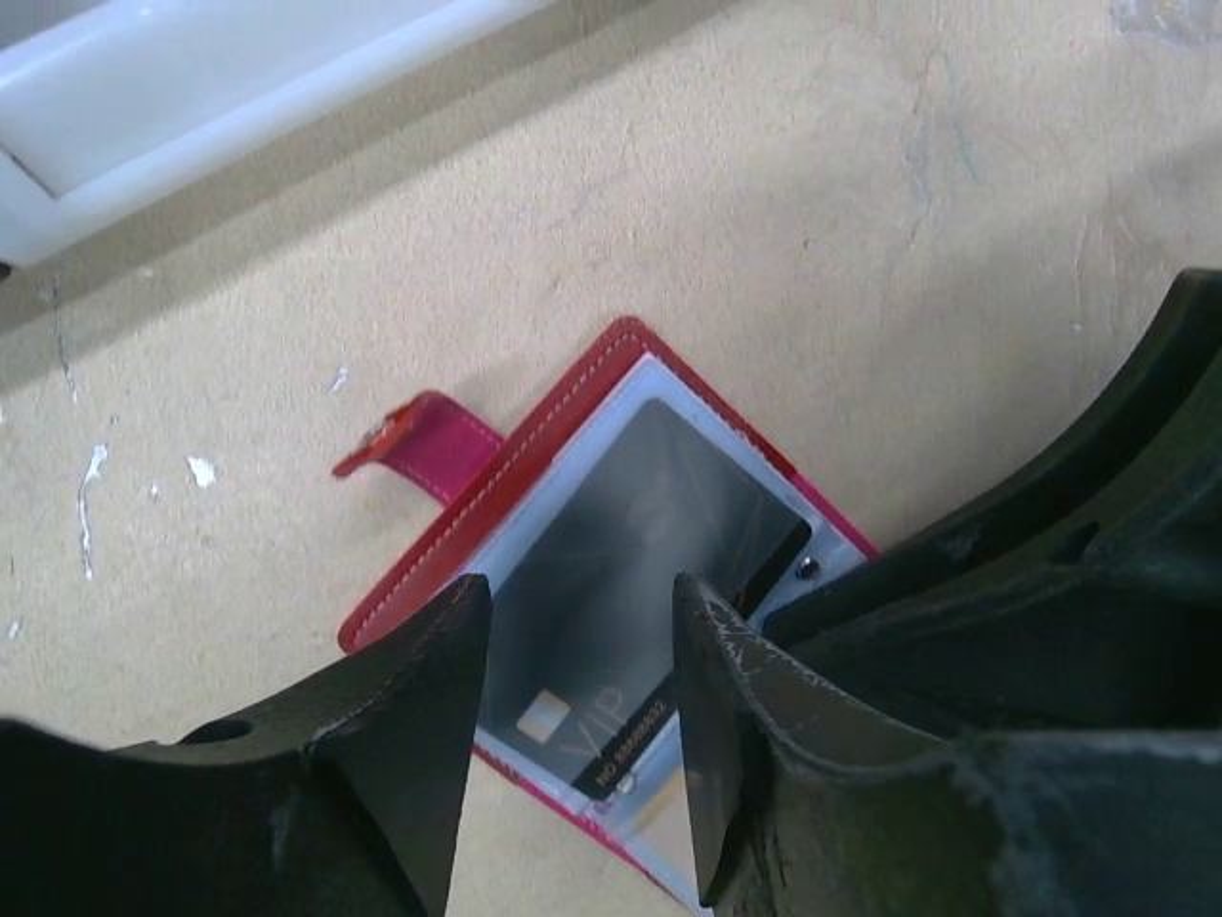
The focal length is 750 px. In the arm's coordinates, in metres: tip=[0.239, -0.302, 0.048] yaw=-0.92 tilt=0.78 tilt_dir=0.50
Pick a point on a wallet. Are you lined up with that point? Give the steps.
Wallet: pixel (634, 482)
Where the gripper would land if it went straight down: (567, 564)
Offset right in the picture ≈ 0.016 m
Offset up in the picture ≈ 0.019 m
Picture right, in the arm's axes = (cos(yaw), sin(yaw)) = (cos(-0.92), sin(-0.92)) = (0.606, -0.796)
Picture up, in the arm's axes = (-sin(yaw), cos(yaw)) = (0.796, 0.606)
Move = offset right * picture right + offset up * picture up = 0.016 * (0.606, -0.796) + 0.019 * (0.796, 0.606) = (0.025, -0.001) m
Goal = tip + move = (0.239, -0.302) + (0.025, -0.001) = (0.264, -0.303) m
Distance to move = sqrt(0.025^2 + (-0.001)^2) = 0.025 m
Lined up (within 0.02 m)? 0.025 >= 0.02, so no
